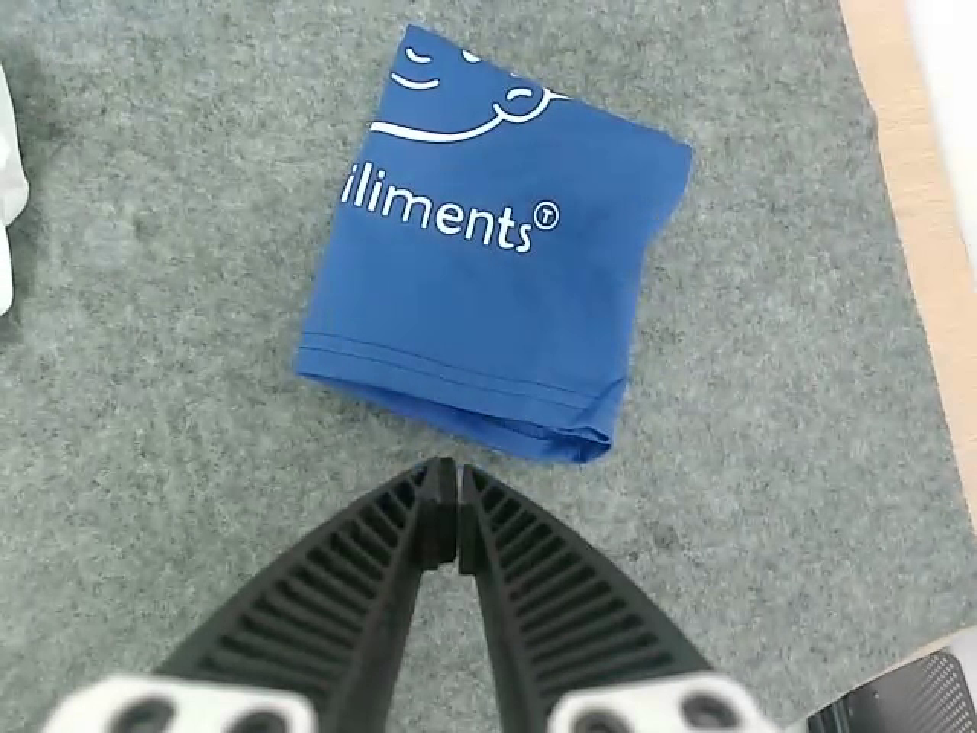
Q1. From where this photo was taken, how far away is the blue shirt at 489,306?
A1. about 11.1 inches

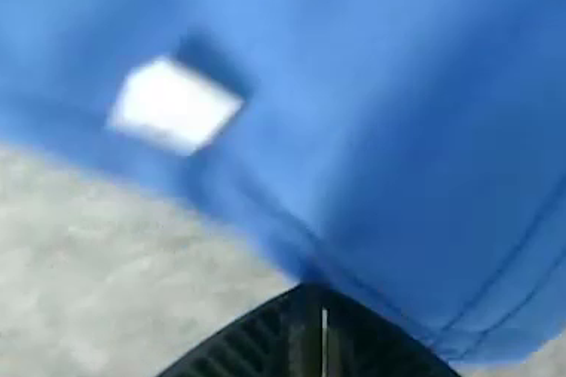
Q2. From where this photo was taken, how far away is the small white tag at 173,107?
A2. about 4.6 inches

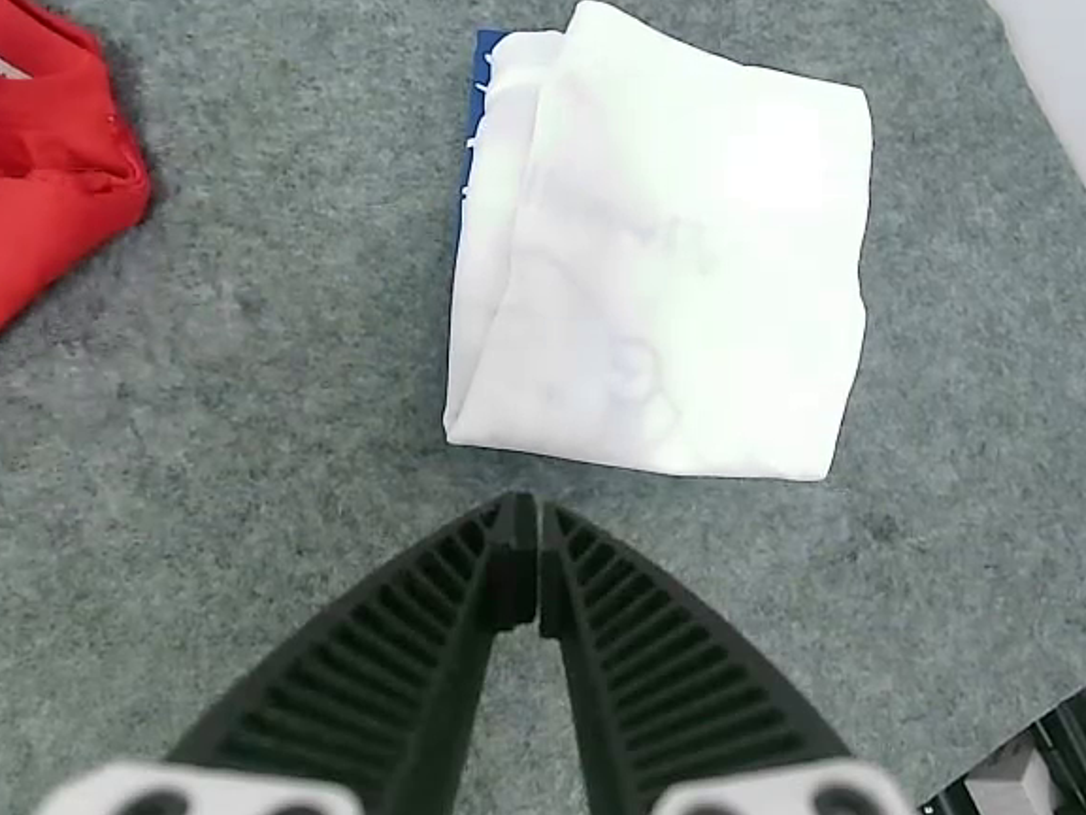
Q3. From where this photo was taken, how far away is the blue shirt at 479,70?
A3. about 13.7 inches

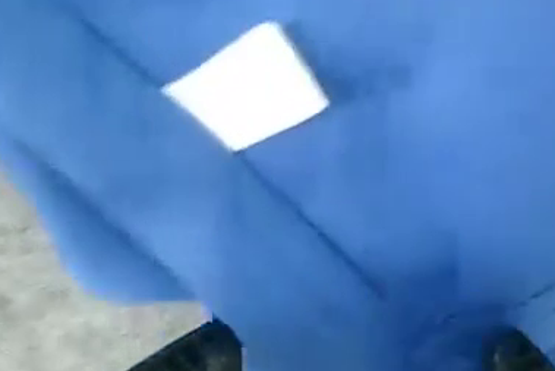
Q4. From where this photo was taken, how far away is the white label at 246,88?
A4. about 5.2 inches

